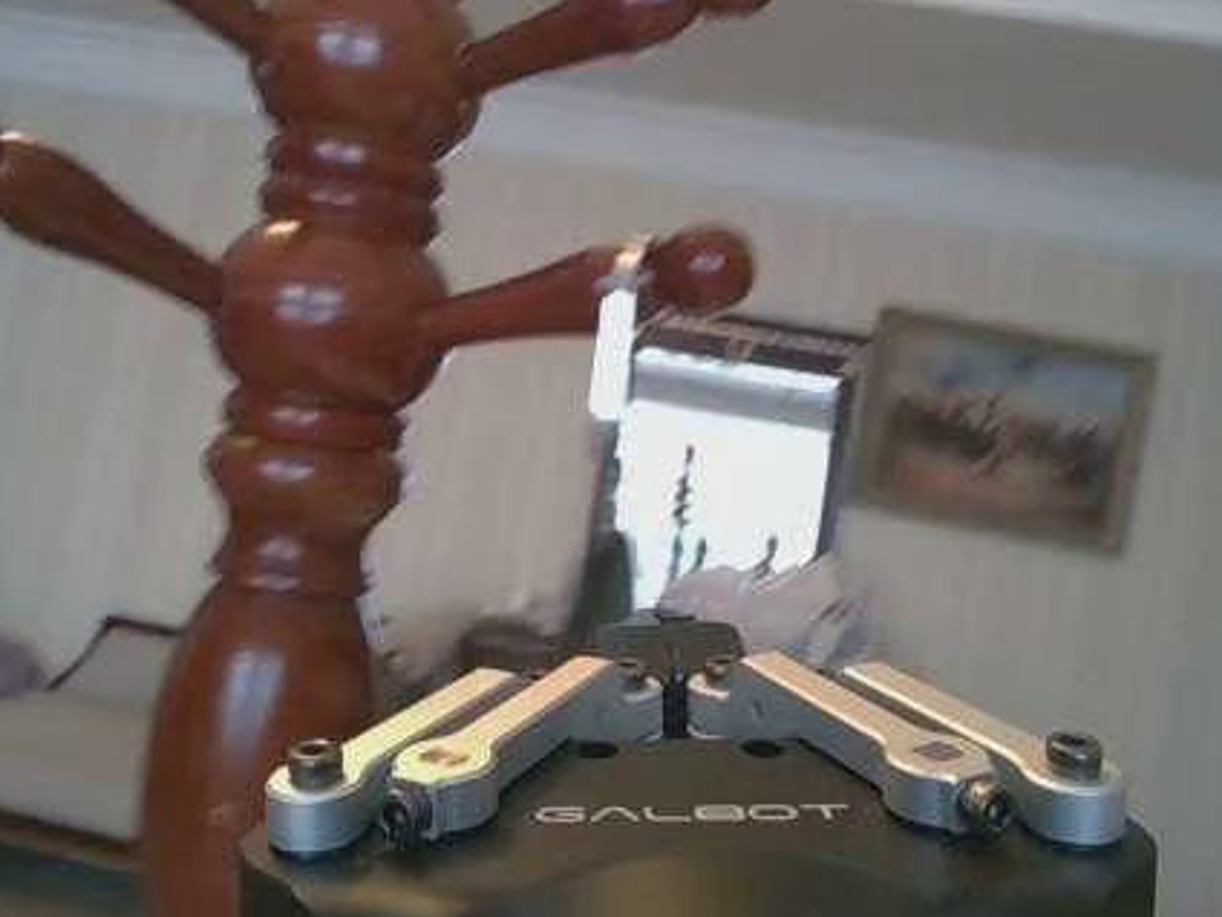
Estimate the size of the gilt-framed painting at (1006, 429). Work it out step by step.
Real span: about 81.5 cm
Edge pixels: (861, 402), (1139, 455)
Span in pixels = sqrt((1139 - 861)^2 + (455 - 402)^2) = 283 px
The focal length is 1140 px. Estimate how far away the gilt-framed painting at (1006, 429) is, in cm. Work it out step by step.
Distance = focal length * real span / span in pixels = 1140 * 81.5 / 283 = 328.3 cm
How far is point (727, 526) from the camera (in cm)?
335.9
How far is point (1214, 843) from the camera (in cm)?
316.6
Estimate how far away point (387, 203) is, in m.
0.394
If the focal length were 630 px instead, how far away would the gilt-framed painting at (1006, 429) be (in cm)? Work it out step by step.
Distance = focal length * real span / span in pixels = 630 * 81.5 / 283 = 181.4 cm
